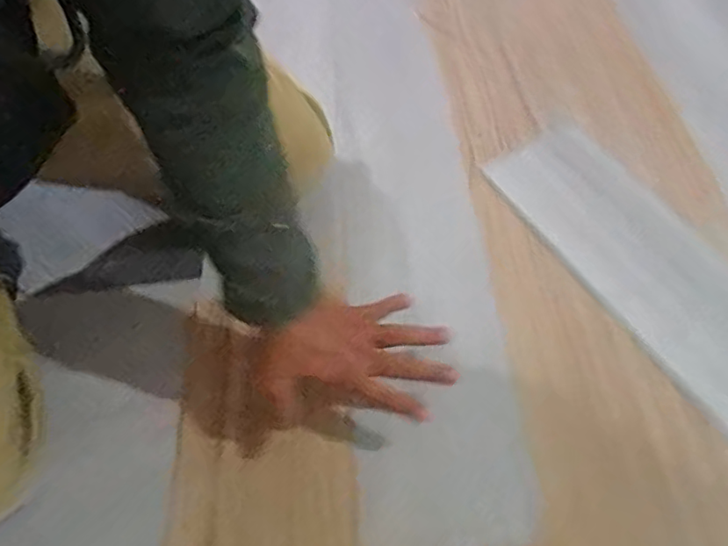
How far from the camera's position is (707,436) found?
0.493m

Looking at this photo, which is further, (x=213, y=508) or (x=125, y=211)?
(x=125, y=211)

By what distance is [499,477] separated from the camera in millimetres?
501

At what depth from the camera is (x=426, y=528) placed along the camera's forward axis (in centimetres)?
49.5

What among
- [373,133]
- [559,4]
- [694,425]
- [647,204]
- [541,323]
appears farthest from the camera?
[559,4]

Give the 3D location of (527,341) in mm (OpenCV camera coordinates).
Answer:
(161, 67, 558)

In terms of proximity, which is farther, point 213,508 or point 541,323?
point 541,323

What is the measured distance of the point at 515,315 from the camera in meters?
0.578

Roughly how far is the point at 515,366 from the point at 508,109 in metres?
0.370

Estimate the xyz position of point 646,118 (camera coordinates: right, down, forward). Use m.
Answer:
(0.378, -0.207, 0.729)

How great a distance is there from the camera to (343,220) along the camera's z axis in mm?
627

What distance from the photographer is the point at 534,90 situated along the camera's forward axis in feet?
2.477

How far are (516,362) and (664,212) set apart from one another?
25.9 centimetres

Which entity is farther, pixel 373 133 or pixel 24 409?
pixel 373 133

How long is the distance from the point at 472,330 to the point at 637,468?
0.189m

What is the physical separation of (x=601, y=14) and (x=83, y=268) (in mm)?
803

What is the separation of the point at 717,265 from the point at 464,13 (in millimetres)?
562

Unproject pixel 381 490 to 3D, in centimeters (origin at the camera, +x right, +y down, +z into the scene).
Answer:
(1.8, 18.5, 51.1)

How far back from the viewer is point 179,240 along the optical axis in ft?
2.191

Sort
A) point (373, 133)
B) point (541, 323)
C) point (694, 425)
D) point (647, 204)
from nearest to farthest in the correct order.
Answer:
point (694, 425) < point (541, 323) < point (647, 204) < point (373, 133)

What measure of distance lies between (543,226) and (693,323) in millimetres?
187

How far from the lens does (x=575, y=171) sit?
0.668 metres

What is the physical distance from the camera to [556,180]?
66.7 cm
